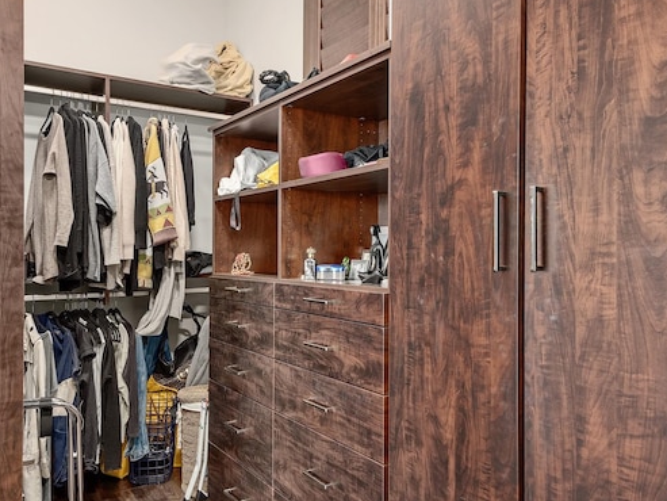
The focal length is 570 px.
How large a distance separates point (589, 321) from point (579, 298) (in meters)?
0.04

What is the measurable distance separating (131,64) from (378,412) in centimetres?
265

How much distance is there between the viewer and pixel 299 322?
1825 millimetres

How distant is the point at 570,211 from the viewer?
1.05 m

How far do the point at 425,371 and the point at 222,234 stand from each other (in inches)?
55.4

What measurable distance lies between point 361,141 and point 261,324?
786 millimetres

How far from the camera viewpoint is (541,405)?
3.57 feet

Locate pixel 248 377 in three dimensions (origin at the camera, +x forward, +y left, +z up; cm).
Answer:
(213, 33, -48)

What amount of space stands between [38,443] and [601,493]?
234 centimetres

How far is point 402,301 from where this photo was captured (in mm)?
1412

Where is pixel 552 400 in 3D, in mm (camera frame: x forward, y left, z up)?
(1072, -410, -281)

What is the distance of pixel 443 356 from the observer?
4.23ft

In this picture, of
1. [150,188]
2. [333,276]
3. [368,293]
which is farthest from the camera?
[150,188]

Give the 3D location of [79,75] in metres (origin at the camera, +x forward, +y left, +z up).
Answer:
(2.78, 1.26, 0.87)

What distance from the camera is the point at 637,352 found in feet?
3.12

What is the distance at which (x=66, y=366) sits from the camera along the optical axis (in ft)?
8.46

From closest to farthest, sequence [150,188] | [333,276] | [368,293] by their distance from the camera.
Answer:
1. [368,293]
2. [333,276]
3. [150,188]

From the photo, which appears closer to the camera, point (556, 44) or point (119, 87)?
point (556, 44)

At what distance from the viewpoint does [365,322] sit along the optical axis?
154cm

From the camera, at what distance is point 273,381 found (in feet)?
6.45

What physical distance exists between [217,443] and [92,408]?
714 millimetres

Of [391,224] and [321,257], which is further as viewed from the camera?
[321,257]

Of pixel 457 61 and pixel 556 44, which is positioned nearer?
pixel 556 44
